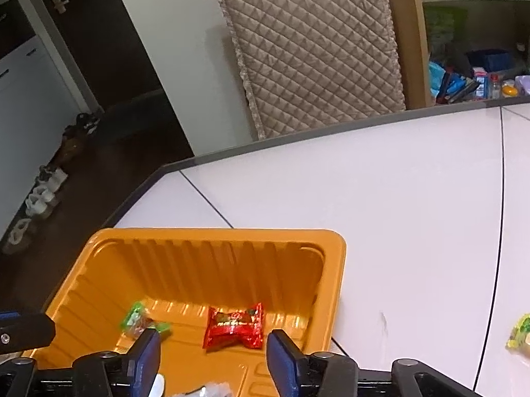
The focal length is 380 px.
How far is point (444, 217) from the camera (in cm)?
29.9
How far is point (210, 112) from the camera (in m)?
1.32
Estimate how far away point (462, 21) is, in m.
0.90
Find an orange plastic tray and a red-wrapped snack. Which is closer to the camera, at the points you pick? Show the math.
Orange plastic tray: pixel (181, 272), depth ≈ 30.9 cm
Red-wrapped snack: pixel (227, 327), depth ≈ 27.8 cm
Comparison: 27.8 < 30.9
Closer to the camera: red-wrapped snack
